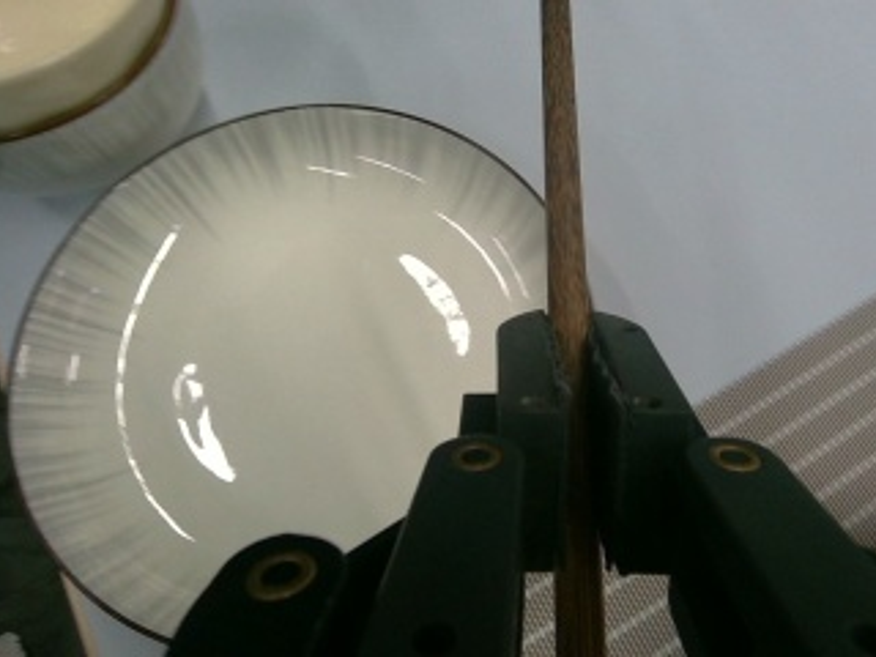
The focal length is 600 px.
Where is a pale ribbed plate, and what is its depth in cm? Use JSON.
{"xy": [283, 286], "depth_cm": 22.3}
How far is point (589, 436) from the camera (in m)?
0.091
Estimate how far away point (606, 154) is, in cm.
26.4
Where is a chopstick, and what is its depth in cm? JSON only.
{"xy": [573, 592], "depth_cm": 8.3}
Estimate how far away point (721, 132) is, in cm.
27.1
